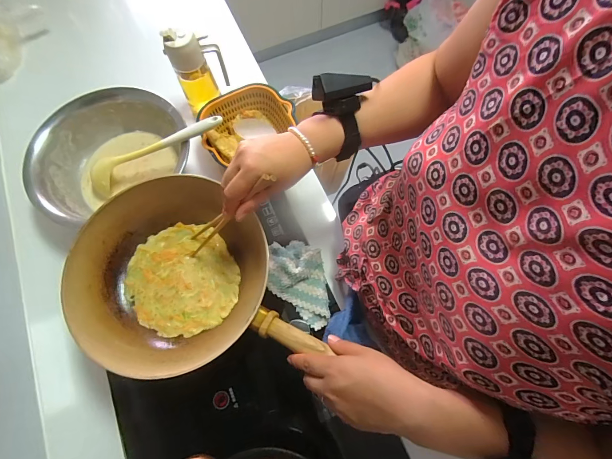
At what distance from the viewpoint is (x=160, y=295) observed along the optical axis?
493mm

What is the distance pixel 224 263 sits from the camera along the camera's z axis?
509mm

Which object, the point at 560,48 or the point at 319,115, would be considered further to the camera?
the point at 319,115

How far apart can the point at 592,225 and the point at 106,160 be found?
69.7cm

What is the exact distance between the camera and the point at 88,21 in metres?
1.018

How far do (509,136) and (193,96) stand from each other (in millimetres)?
644

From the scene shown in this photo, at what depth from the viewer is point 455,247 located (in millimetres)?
281

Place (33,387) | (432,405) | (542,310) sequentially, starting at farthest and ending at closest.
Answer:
(33,387) > (432,405) > (542,310)

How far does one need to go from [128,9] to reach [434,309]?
1.342 metres

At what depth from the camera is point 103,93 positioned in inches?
24.31

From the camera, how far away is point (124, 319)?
0.477 metres

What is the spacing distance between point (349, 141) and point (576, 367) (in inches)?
11.90

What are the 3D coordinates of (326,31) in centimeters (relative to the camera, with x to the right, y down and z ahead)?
(12.5, -120.1, 191.7)

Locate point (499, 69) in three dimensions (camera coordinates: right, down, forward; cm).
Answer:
(15.0, -12.4, 24.5)

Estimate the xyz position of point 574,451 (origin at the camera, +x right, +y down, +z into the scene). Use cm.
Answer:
(25.5, 21.0, 29.9)

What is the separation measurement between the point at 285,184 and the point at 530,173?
0.803 feet

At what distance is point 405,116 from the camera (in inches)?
16.02

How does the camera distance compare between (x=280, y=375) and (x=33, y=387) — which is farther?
(x=280, y=375)

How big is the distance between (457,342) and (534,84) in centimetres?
21.6

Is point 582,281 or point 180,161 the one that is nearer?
point 582,281

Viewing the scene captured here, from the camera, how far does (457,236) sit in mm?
280

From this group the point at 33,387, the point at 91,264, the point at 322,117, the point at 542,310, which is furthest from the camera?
the point at 33,387

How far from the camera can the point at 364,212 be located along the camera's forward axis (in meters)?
0.531
